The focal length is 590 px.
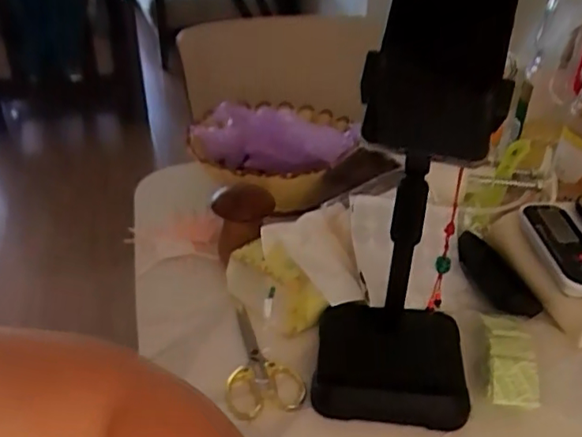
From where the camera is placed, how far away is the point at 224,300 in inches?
22.31

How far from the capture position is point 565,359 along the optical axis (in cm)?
46.8

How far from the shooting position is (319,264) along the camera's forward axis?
53.8cm

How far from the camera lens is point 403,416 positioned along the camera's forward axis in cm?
44.4

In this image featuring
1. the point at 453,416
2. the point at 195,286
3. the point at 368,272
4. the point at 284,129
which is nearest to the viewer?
the point at 453,416

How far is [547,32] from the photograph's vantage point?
2.314 feet

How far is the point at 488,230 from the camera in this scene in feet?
2.026

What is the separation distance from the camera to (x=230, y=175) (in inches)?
26.24

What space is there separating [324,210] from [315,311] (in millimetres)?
98

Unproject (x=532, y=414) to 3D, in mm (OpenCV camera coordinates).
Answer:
(183, 149, 437)

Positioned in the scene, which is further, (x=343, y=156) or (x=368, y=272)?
(x=343, y=156)

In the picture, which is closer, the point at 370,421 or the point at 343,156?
the point at 370,421

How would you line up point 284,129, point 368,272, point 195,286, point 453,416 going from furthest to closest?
point 284,129
point 195,286
point 368,272
point 453,416

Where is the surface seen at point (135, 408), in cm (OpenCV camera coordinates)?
(-7.4, 9.1, 27.9)

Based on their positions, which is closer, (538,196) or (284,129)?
(538,196)

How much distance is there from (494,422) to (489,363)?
45mm

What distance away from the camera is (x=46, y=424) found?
0.268m

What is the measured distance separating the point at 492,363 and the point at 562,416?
0.062 meters

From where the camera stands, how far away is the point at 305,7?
114.5 cm

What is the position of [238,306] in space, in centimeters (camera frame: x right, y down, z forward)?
(-5.0, 8.4, 56.1)

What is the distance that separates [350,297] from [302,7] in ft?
2.550

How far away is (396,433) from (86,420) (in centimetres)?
25.4

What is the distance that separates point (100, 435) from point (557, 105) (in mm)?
647
